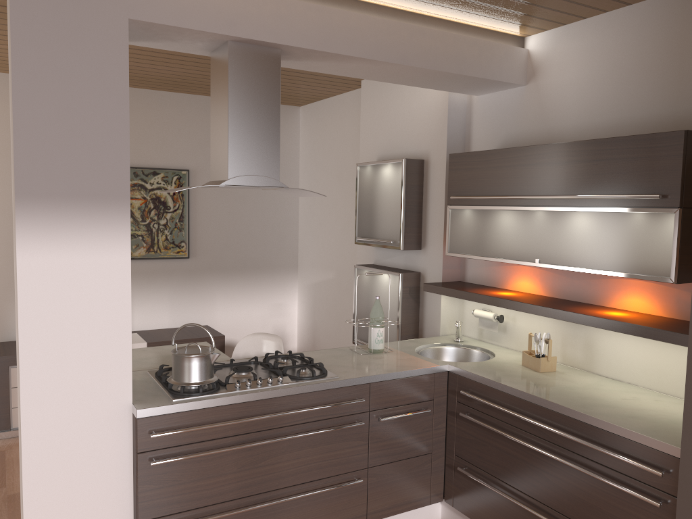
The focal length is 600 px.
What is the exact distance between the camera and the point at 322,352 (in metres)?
3.38

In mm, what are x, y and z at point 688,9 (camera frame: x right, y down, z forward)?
(1480, -1080, 2592)

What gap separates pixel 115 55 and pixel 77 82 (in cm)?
18

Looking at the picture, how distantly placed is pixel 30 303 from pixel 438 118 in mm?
2613

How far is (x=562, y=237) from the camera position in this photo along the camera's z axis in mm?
2822

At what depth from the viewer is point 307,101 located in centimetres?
561

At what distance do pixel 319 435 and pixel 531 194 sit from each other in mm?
1561

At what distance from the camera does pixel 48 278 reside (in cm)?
225

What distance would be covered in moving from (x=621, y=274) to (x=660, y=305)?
0.35 m

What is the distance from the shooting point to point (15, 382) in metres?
4.36

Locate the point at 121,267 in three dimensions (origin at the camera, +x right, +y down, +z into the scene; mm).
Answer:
(-888, 33, 2376)

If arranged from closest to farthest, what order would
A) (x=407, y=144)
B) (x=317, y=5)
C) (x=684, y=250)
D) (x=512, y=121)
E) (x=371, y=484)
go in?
(x=684, y=250) → (x=317, y=5) → (x=371, y=484) → (x=512, y=121) → (x=407, y=144)

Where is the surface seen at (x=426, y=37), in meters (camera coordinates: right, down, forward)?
(0.41, -1.12, 3.02)

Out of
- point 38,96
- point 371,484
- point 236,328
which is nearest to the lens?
point 38,96

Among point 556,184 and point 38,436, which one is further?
point 556,184

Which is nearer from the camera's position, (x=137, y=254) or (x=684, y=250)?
(x=684, y=250)

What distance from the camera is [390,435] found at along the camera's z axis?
3.02 meters

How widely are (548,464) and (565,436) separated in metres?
0.21

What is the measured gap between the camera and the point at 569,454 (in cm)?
251

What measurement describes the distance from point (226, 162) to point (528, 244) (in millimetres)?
1526

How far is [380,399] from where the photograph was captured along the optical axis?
297cm

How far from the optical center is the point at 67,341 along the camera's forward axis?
2299 millimetres

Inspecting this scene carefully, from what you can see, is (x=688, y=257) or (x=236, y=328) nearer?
(x=688, y=257)
